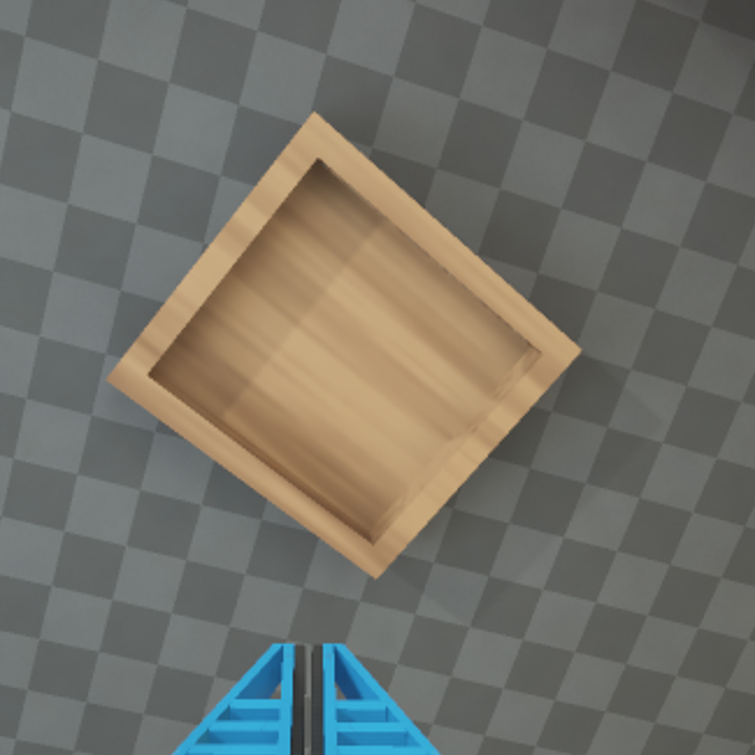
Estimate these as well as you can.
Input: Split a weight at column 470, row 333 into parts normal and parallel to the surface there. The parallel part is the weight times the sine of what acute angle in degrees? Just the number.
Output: 0
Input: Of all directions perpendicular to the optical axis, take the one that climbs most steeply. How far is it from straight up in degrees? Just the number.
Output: 75
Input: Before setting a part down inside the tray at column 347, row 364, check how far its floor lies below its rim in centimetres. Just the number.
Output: 0.9
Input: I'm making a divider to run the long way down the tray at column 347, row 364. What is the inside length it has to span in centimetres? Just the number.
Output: 6.7
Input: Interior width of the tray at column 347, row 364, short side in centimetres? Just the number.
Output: 6.0
